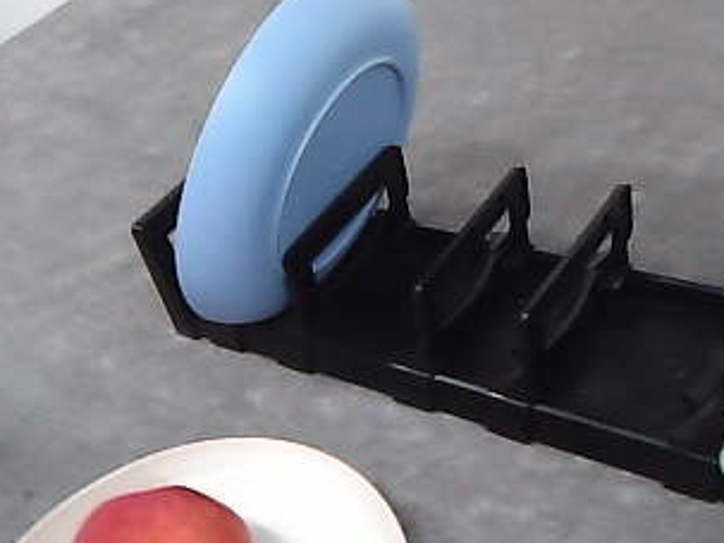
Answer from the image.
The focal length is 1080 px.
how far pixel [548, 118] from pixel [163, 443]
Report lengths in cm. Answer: 33.5
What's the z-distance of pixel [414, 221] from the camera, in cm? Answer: 62.7
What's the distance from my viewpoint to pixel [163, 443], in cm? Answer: 56.3
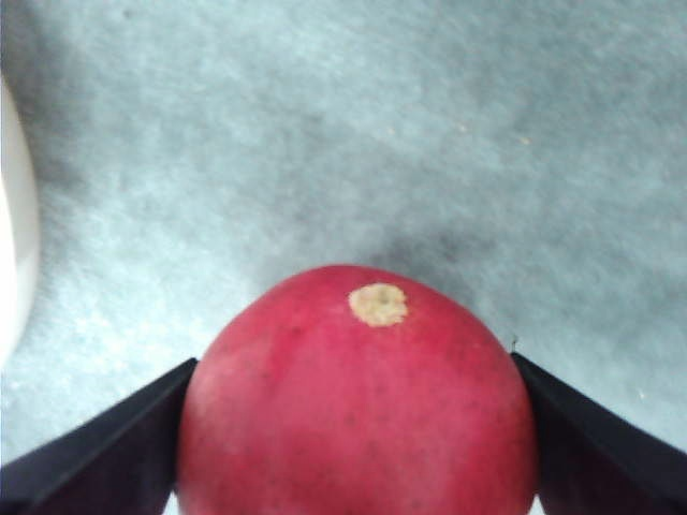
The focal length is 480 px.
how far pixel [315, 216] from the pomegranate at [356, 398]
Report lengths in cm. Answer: 6.8
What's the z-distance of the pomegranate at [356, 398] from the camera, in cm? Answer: 7.8
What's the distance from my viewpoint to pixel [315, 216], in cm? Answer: 13.6
